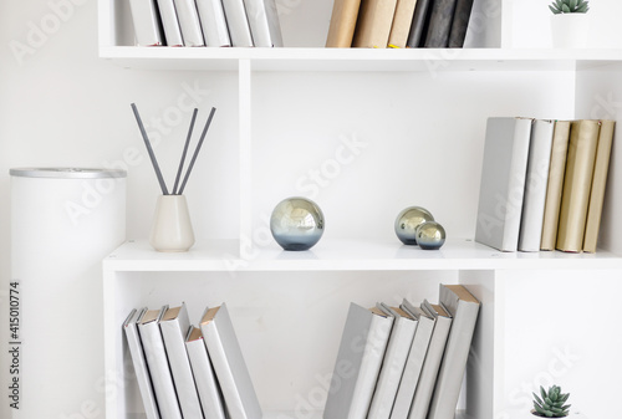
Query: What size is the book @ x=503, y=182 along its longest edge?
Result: 0.7 ft.
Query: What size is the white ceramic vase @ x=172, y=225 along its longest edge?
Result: 0.3 ft.
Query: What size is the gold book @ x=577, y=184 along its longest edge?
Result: 0.7 ft.
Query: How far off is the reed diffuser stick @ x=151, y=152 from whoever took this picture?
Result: 6.1 ft.
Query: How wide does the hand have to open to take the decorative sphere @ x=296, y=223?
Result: 0.3 ft.
